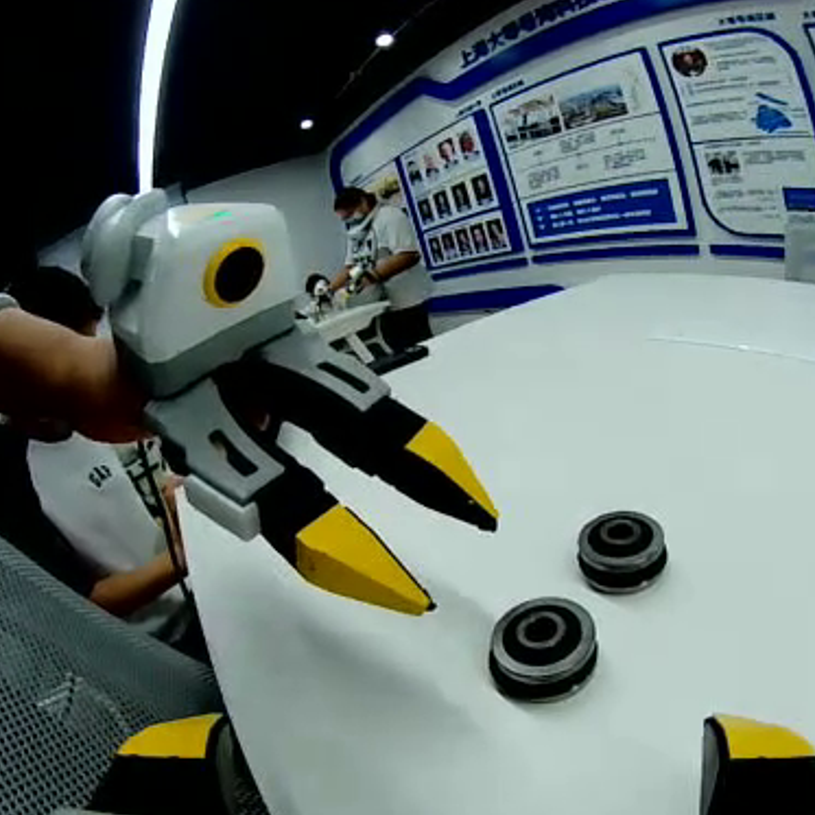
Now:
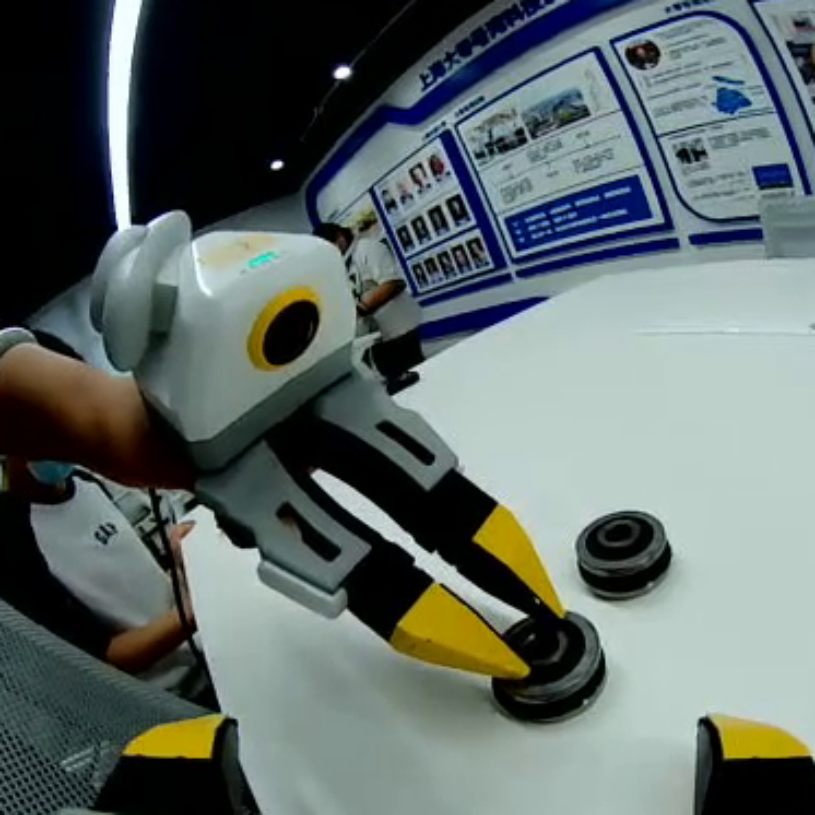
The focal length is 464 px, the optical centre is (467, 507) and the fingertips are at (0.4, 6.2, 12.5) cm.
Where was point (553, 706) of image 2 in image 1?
[546, 688]
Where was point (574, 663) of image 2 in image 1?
[570, 649]
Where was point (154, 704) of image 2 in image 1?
[143, 654]
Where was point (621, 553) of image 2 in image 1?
[621, 551]
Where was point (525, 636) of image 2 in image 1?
[524, 619]
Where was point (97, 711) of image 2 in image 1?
[90, 656]
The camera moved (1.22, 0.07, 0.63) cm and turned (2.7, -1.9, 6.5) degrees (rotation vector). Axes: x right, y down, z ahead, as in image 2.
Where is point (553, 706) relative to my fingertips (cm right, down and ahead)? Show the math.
In image 1: (546, 688)
Lens distortion: noticeable, but triangulation still works here
Without the rotation = (546, 688) rotated by (-2.7, 1.9, -6.5) degrees = (585, 704)
Disparity in x = 585 − 553 = 32 px
Pixels from centre = 585 − 467 = 118 px
Depth = (focal length × move right − pixels from centre × move ahead) / disparity = (464 × 1.22 − 118 × 0.63) / 32 = (566.08 − 74.34) / 32 = 491.74 / 32 = 15.4 cm
Right of the camera ≈ 3.1 cm
Down from the camera ≈ 7.2 cm
Offset = (right, down, depth) − fingertips = (3.1, 7.2, 15.4) − (0.4, 6.2, 12.5) = (2.7, 1.0, 2.9) cm
Would the fingertips close on that exact spot? no
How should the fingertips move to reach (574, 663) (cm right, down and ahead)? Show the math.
In image 1: (570, 649)
Lens distortion: small
Without the rotation = (570, 649) rotated by (-2.7, 1.9, -6.5) degrees = (605, 661)
Disparity in x = 605 − 574 = 31 px
Pixels from centre = 605 − 467 = 138 px
Depth = (focal length × move right − pixels from centre × move ahead) / disparity = (464 × 1.22 − 138 × 0.63) / 31 = (566.08 − 86.94) / 31 = 479.14 / 31 = 15.5 cm
Right of the camera ≈ 3.8 cm
Down from the camera ≈ 5.5 cm
Offset = (right, down, depth) − fingertips = (3.8, 5.5, 15.5) − (0.4, 6.2, 12.5) = (3.4, -0.7, 3.0) cm
Would the fingertips close on that exact spot? no
